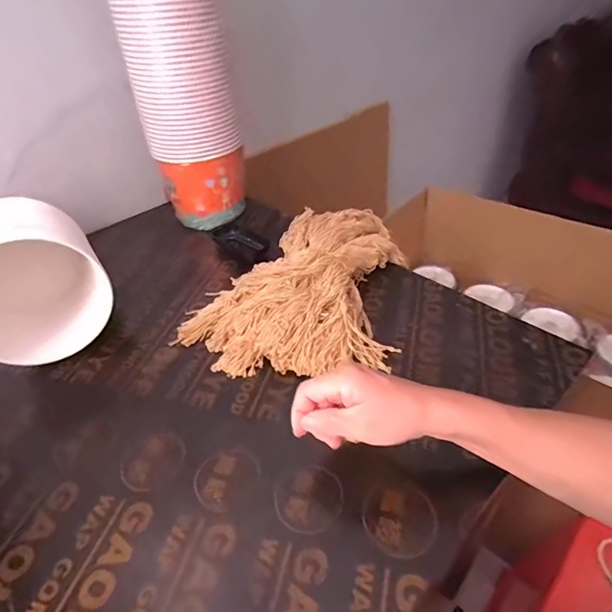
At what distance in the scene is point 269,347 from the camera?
0.512 metres

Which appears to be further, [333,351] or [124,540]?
[333,351]

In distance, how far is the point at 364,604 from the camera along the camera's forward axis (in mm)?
323

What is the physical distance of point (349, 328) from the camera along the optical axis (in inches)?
20.47

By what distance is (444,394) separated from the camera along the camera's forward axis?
346 mm

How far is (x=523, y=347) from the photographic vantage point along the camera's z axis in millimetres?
519

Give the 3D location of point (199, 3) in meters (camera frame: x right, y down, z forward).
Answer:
(-0.148, -0.419, 0.583)

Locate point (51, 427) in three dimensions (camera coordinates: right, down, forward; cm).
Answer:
(-28.1, 13.4, 46.5)

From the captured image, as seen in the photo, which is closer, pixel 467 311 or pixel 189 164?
pixel 467 311

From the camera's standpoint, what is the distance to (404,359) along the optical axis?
51.2cm

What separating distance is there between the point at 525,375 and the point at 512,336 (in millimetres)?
62

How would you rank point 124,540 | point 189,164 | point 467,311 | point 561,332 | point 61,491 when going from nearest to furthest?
1. point 124,540
2. point 61,491
3. point 467,311
4. point 189,164
5. point 561,332

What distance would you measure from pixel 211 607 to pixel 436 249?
117.6cm

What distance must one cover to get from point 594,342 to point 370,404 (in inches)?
34.51

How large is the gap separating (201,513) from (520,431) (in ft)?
0.929

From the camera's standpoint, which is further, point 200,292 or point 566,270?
point 566,270

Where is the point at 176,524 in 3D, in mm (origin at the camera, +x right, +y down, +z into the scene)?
(-116, 195, 376)

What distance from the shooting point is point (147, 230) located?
0.776 metres

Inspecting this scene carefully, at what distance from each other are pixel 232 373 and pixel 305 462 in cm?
14.9

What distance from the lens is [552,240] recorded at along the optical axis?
104.4 cm

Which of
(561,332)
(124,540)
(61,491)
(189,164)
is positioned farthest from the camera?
(561,332)

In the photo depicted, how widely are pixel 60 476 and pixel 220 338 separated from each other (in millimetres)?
227

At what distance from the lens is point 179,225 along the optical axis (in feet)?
2.605
